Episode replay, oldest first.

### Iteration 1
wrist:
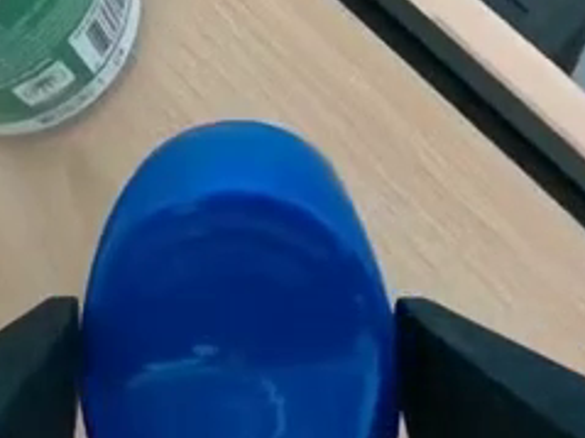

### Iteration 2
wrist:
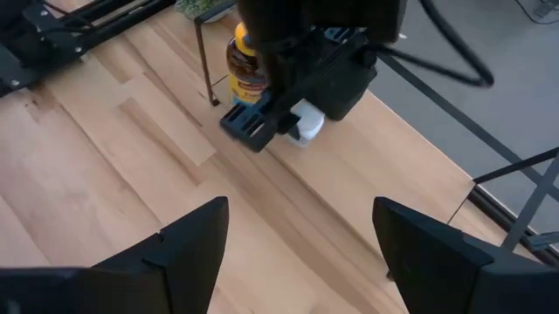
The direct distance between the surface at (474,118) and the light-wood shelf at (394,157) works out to 1543 millimetres.
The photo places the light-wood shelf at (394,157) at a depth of 446 millimetres.
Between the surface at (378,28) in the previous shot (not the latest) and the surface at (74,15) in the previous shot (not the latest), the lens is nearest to the surface at (74,15) in the previous shot (not the latest).
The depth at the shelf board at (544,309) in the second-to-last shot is 188 millimetres.
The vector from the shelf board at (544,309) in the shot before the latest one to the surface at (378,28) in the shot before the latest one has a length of 80 millimetres.
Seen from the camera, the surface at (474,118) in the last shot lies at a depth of 1632 millimetres.
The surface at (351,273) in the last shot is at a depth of 418 millimetres.
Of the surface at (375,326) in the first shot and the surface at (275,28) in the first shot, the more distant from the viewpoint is the surface at (275,28) in the first shot.
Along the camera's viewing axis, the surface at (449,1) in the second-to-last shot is 215 millimetres out.
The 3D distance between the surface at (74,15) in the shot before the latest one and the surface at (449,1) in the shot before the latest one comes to 105 millimetres.
